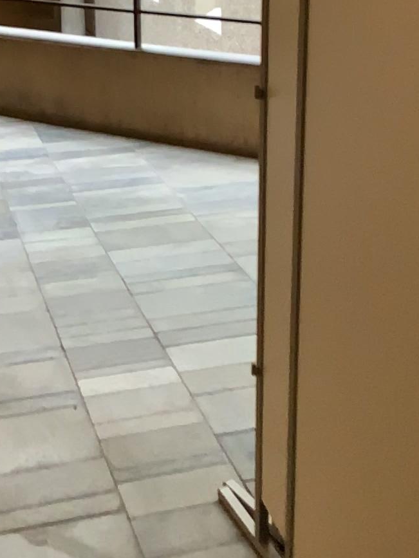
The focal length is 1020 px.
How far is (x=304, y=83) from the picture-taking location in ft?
5.58

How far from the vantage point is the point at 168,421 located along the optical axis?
9.35 feet

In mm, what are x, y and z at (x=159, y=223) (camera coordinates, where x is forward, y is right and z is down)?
(4307, -212, -233)

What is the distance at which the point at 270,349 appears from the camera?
2047 mm

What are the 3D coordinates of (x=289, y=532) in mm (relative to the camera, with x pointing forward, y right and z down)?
(1991, 151, 478)

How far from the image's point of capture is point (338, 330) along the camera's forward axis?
1.64m

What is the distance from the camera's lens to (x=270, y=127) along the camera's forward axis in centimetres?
193

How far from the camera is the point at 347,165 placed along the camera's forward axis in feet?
4.95

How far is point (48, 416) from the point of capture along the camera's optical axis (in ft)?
9.46

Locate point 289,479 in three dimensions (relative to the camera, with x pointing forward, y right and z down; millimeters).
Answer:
(1961, 150, 374)

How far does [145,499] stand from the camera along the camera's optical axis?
2.53 metres

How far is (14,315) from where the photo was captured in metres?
3.49
